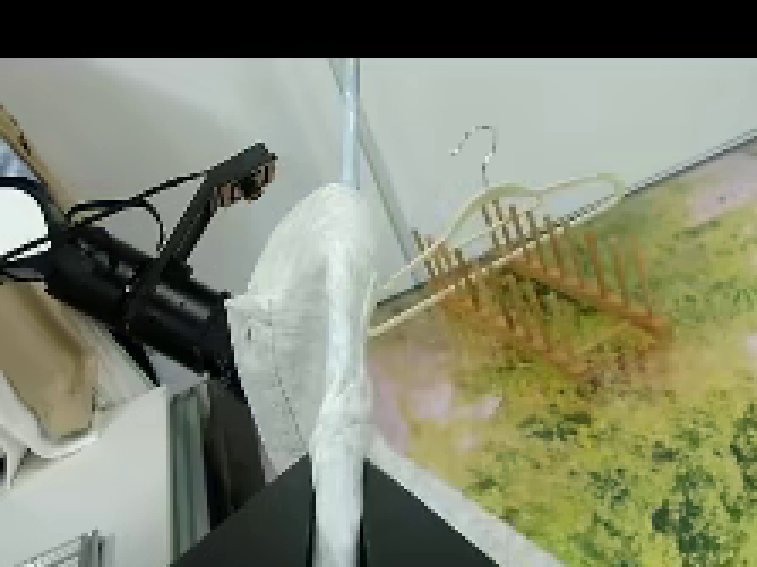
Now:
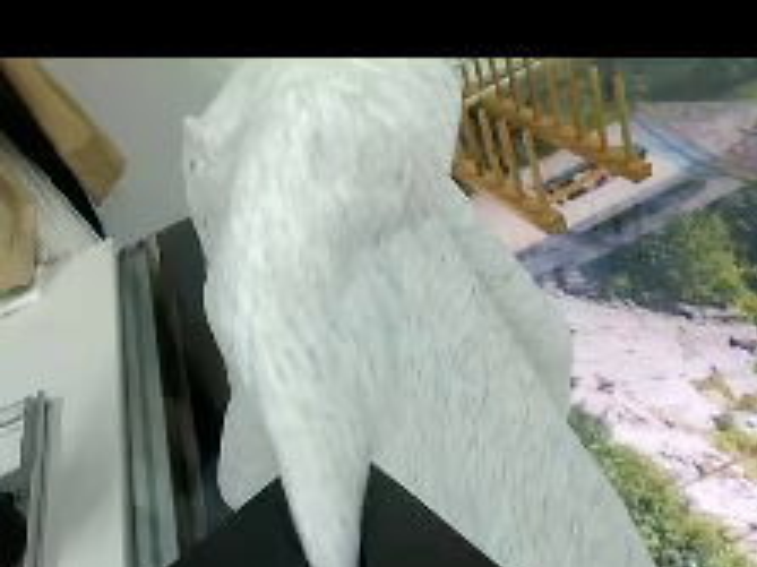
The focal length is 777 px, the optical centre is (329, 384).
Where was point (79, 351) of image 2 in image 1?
[133, 491]
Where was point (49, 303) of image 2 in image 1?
[105, 444]
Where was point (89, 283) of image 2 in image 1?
[143, 427]
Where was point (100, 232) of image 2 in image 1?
[154, 380]
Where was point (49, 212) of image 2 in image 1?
[108, 363]
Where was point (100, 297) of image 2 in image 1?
[152, 440]
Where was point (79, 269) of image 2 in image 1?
[134, 414]
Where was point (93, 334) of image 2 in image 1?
[146, 475]
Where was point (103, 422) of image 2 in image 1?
[154, 560]
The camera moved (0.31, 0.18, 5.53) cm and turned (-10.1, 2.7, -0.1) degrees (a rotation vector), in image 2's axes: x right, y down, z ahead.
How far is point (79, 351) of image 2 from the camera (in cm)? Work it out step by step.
Match in image 1: (133, 491)
Lens distortion: small
With the camera's turn undone = (133, 491) rotated by (10.1, -2.7, 0.1) degrees = (95, 353)
Parallax in x = 95 - 79 = 16 px
Pixels from centre = 95 - 329 = -234 px
Depth = (focal length * move right - pixels from centre * move ahead) / parallax = (777 * 0.31 - (-234) * 5.53) / 16 = (240.87 - (-1294.02)) / 16 = 1534.89 / 16 = 95.9 cm
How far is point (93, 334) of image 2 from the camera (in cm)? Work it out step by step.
Match in image 1: (146, 475)
Lens distortion: small
With the camera's turn undone = (146, 475) rotated by (10.1, -2.7, 0.1) degrees = (108, 337)
Parallax in x = 108 - 93 = 15 px
Pixels from centre = 108 - 329 = -221 px
Depth = (focal length * move right - pixels from centre * move ahead) / parallax = (777 * 0.31 - (-221) * 5.53) / 15 = (240.87 - (-1222.13)) / 15 = 1463 / 15 = 97.5 cm
